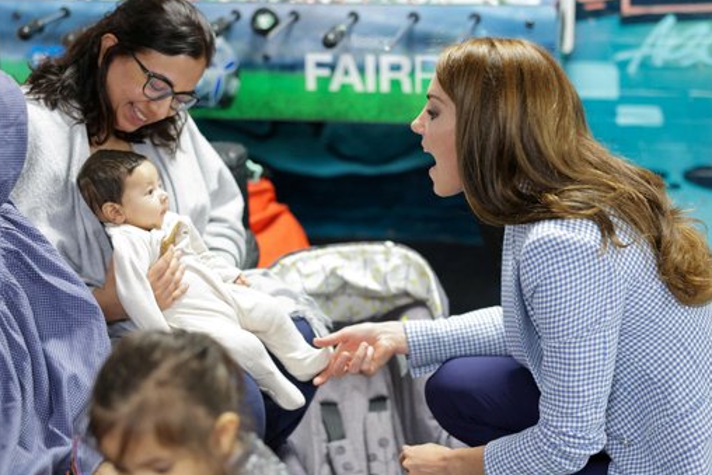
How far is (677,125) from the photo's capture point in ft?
14.1

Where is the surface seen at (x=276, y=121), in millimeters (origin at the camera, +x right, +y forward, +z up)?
(-287, 4235, 422)

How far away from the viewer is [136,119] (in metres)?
2.48

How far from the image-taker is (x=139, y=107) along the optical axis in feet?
8.04

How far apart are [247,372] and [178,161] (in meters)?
0.57

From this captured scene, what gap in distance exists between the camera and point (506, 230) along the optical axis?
82.0 inches

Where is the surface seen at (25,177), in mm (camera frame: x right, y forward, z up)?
(-668, 2349, 122)

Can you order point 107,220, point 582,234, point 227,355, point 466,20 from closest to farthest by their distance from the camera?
point 227,355
point 582,234
point 107,220
point 466,20

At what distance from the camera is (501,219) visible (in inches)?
80.7

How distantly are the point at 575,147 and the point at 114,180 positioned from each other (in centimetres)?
92

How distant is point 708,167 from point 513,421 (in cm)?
229

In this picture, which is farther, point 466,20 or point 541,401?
point 466,20

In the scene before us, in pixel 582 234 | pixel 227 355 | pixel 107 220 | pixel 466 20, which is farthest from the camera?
pixel 466 20

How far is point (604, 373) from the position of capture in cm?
196

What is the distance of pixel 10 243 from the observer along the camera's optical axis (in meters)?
2.03

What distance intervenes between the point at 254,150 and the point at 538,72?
2.37 meters

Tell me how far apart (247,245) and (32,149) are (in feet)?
2.73

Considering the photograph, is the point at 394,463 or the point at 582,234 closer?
the point at 582,234

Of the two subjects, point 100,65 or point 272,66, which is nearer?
point 100,65

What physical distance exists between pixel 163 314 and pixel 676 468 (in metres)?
1.02

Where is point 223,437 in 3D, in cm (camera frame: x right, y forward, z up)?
(-17, 150, -26)

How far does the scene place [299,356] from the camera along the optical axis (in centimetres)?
247

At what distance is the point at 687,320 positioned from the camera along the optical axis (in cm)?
202
